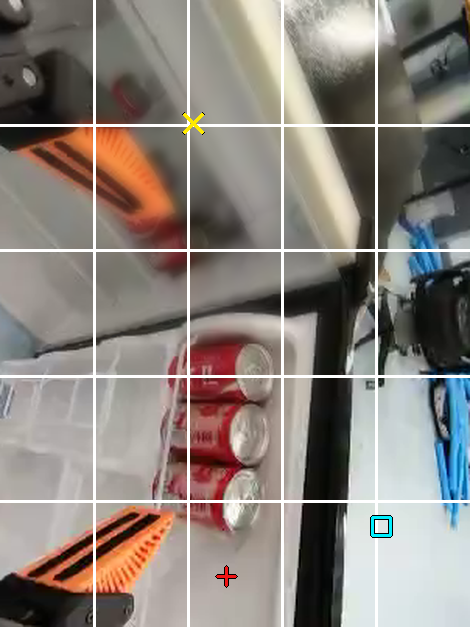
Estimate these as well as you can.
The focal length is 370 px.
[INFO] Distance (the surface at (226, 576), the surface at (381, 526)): 2206 millimetres.
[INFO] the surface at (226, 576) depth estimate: 307 millimetres.
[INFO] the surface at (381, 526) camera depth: 2046 millimetres.
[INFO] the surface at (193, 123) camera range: 452 millimetres.
